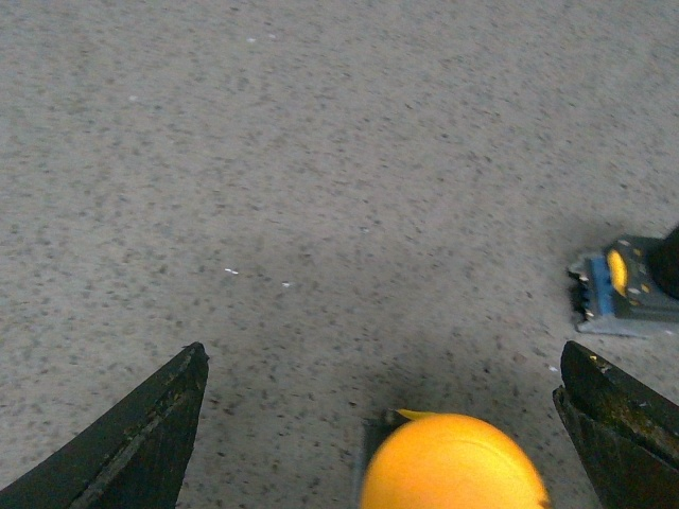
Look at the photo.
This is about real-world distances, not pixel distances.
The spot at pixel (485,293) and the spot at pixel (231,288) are 10.6 centimeters apart.
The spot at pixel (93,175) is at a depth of 19.1 centimeters.
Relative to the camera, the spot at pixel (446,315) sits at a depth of 17.4 centimeters.
